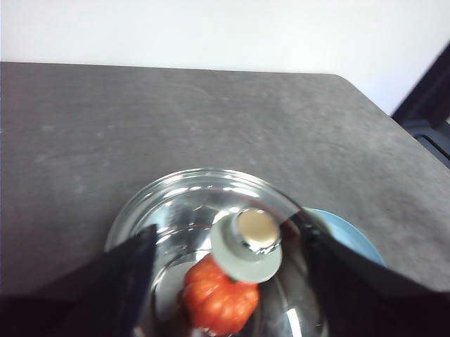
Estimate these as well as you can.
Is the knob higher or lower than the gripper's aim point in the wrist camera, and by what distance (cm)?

down: 7.7 cm

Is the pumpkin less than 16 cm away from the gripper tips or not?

no

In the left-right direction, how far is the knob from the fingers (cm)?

right: 1.4 cm

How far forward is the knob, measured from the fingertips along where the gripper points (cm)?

10.5 cm

